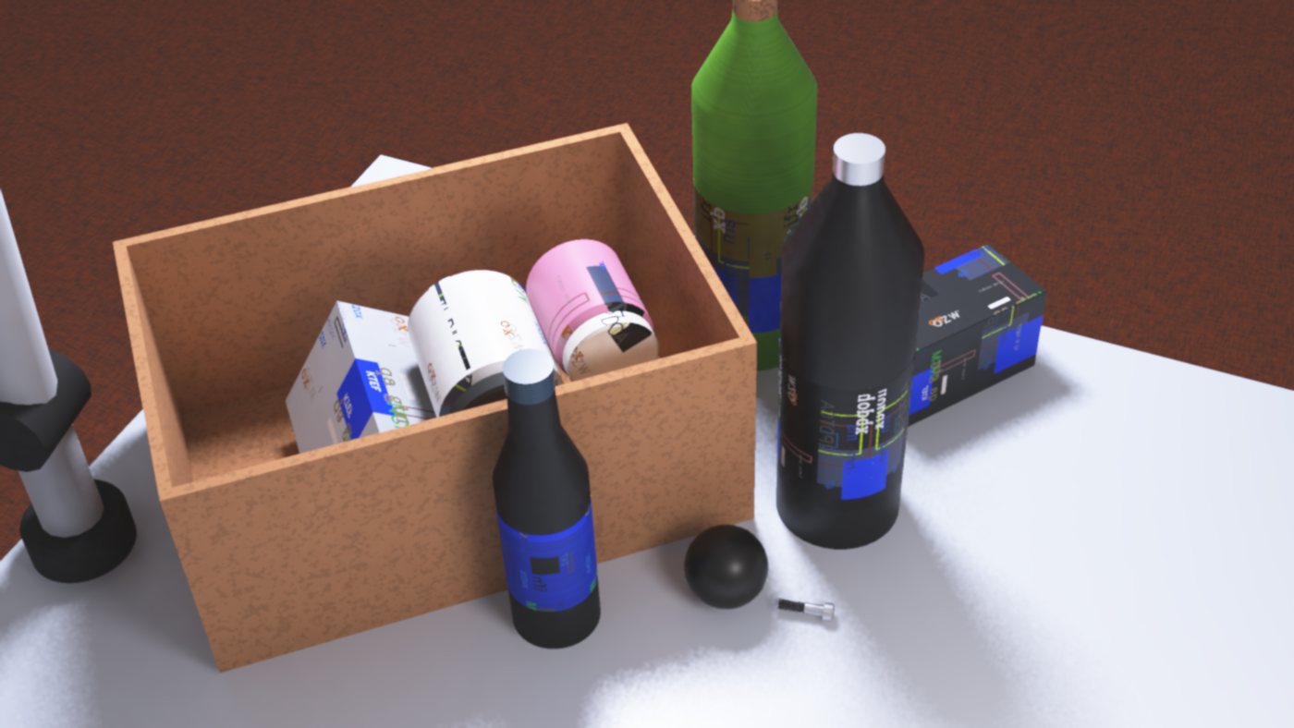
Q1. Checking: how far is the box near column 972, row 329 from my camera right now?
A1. Measured from the camera, the box near column 972, row 329 is 122.3 cm away.

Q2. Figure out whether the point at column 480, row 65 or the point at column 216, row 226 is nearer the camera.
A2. From the camera's viewpoint, the closer of the point at column 216, row 226 and the point at column 480, row 65 is the point at column 216, row 226.

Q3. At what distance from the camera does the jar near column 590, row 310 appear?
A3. The camera sees the jar near column 590, row 310 at a depth of 110.5 cm.

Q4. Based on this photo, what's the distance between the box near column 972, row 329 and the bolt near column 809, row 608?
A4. The direct distance between the box near column 972, row 329 and the bolt near column 809, row 608 works out to 24.9 cm.

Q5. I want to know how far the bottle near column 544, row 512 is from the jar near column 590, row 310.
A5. From the bottle near column 544, row 512 to the jar near column 590, row 310 it is 15.1 cm.

